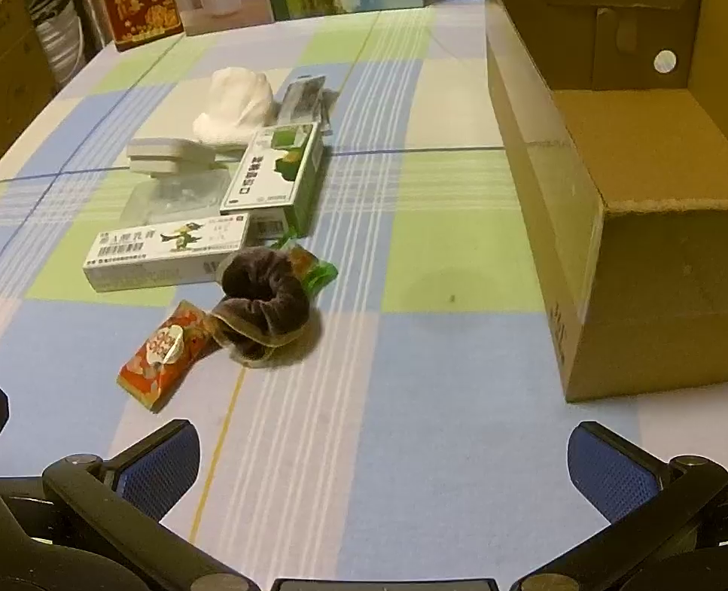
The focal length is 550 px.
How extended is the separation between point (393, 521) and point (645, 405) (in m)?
0.14

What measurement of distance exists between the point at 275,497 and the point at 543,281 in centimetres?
19.7

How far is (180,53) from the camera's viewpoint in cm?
67.7

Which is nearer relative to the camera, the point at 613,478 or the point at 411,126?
the point at 613,478

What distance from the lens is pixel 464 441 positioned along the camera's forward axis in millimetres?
276

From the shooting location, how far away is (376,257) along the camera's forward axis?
375mm

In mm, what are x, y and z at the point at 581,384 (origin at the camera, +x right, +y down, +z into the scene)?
(109, 45, 268)

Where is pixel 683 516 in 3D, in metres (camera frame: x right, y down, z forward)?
(0.046, 0.032, 0.067)

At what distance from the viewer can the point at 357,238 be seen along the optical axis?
0.39m

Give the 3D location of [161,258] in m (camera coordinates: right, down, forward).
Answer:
(-0.138, -0.025, 0.368)

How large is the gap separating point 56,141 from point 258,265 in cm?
42.6

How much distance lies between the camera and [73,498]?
7.3 centimetres

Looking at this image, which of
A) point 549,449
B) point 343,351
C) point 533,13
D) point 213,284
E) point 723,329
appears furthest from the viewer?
point 533,13

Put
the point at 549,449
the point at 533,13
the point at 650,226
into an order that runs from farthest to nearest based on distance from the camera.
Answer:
the point at 533,13
the point at 549,449
the point at 650,226

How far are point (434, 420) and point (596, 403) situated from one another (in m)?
0.09

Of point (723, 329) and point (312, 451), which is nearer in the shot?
point (723, 329)

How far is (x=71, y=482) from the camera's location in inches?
3.04

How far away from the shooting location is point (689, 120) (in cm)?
43.4

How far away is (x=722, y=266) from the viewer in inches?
7.91

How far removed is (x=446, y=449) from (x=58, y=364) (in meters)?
0.26

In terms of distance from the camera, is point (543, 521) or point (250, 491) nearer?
point (543, 521)

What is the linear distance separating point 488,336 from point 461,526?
0.376 ft

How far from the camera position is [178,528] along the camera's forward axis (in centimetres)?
26.0
